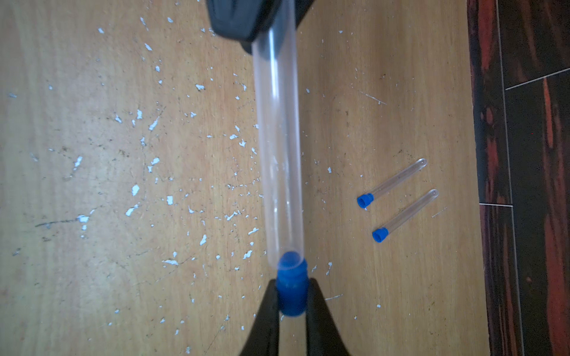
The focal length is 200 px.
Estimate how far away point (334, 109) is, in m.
0.28
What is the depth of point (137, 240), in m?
0.18
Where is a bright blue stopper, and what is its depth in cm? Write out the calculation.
Pixel: (291, 295)
Edges: (292, 251), (292, 316)
Apparent size = 316 - 251 = 65 px
Actual size ~ 2.7 cm
Depth = focal length * actual size / apparent size = 200 * 2.7 / 65 = 8.3 cm
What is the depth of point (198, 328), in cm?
20.0
